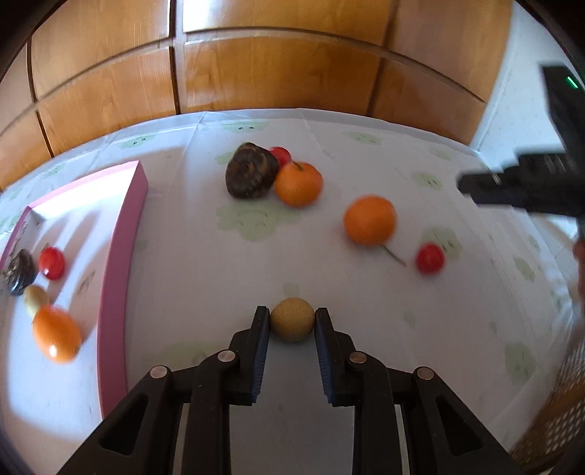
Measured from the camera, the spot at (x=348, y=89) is 35.0 centimeters away.
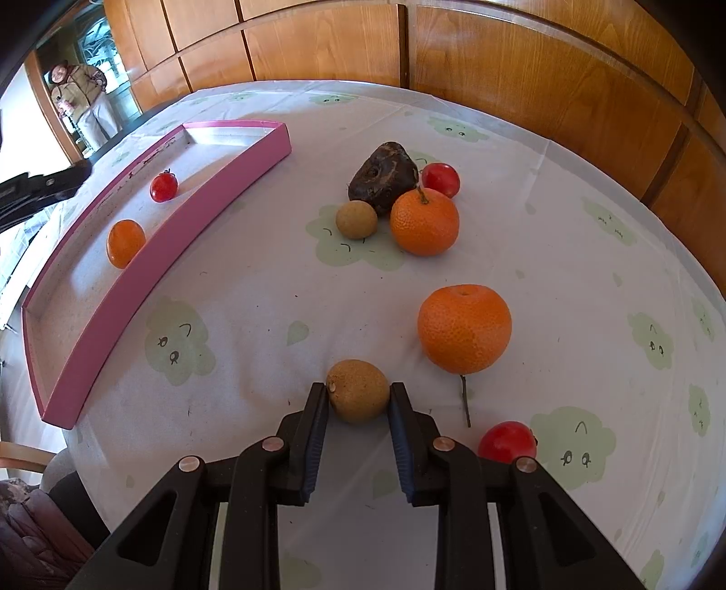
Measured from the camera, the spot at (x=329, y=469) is 10.9 centimeters away.
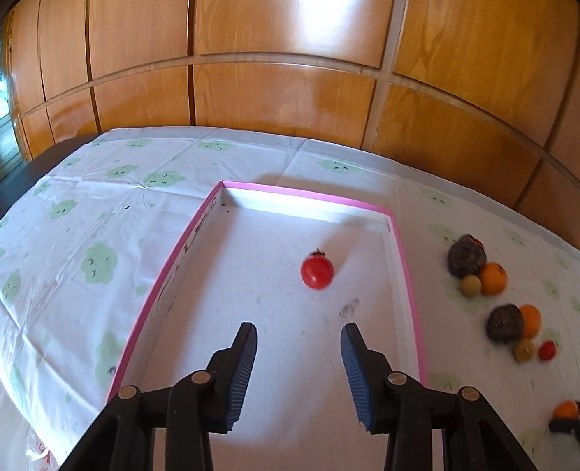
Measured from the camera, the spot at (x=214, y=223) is 25.4 centimeters away.
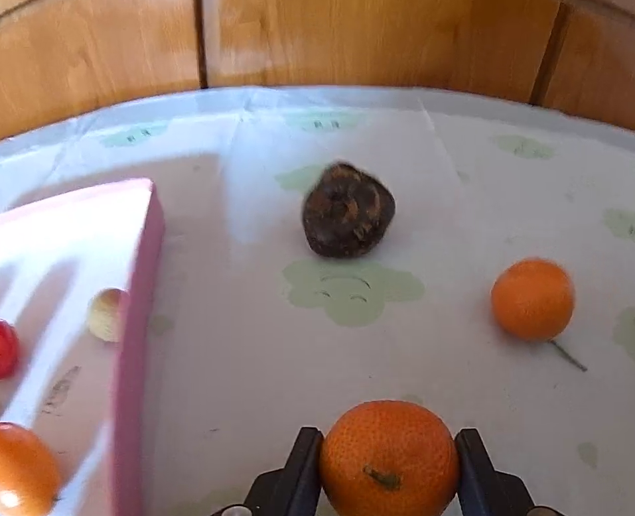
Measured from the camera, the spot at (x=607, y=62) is 38.3 centimeters away.
